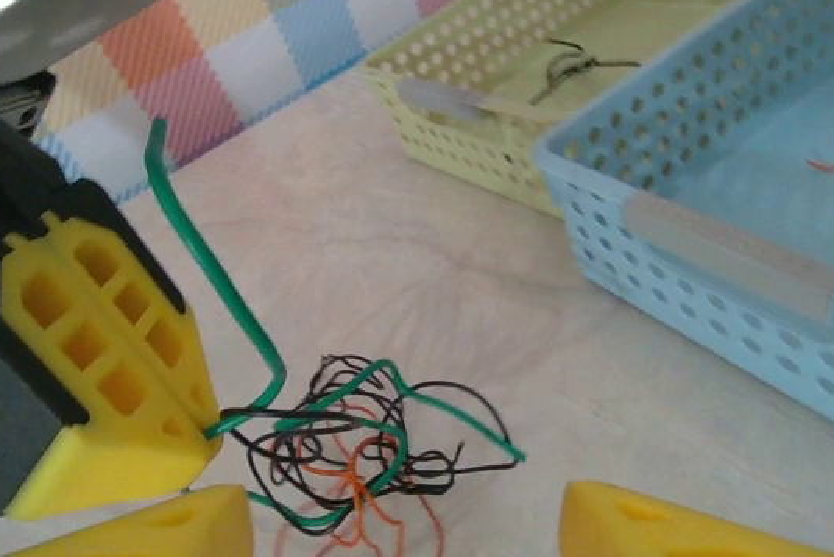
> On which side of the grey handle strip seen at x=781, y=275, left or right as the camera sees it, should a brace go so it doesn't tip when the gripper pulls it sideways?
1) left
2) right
1)
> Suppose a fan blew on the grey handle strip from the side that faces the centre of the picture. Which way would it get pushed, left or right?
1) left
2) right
2)
